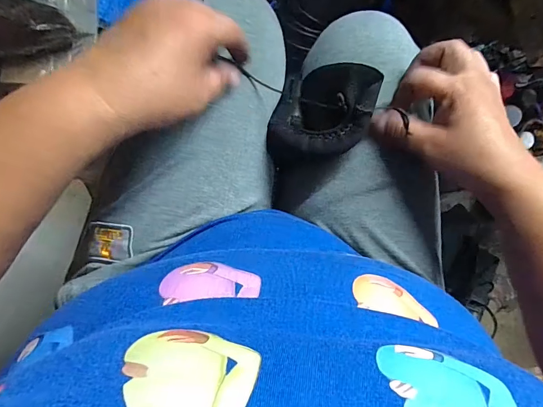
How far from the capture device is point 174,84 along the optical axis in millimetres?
248

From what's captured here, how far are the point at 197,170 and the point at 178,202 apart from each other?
0.030 metres

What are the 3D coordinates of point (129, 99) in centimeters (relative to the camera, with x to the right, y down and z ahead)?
(-8.4, -6.1, 23.2)

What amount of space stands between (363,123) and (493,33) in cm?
38.1

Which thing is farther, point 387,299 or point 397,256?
point 397,256

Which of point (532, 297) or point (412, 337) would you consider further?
point (532, 297)

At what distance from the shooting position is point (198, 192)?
315mm

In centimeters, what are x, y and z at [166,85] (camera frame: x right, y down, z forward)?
(-6.6, -7.5, 24.5)

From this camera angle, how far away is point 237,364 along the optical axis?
14.5 centimetres

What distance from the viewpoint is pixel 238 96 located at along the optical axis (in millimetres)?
322

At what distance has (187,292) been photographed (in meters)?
0.204

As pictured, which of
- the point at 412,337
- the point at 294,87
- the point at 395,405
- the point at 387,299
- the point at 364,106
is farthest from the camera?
the point at 294,87

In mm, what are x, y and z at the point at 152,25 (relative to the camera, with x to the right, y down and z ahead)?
(-72, -109, 238)

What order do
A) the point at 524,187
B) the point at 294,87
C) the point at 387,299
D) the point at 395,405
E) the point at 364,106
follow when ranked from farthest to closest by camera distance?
the point at 294,87, the point at 364,106, the point at 524,187, the point at 387,299, the point at 395,405

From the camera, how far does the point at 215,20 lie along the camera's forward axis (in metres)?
0.260

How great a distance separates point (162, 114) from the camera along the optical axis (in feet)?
0.822

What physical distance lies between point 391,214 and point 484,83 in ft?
0.405

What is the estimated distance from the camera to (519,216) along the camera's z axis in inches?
10.14

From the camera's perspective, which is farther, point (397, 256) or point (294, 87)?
point (294, 87)

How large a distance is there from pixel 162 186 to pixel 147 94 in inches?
3.54

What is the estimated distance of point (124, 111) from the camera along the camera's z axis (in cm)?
23.2

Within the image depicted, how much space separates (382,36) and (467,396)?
30.1 centimetres

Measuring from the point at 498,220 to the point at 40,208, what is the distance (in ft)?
1.022
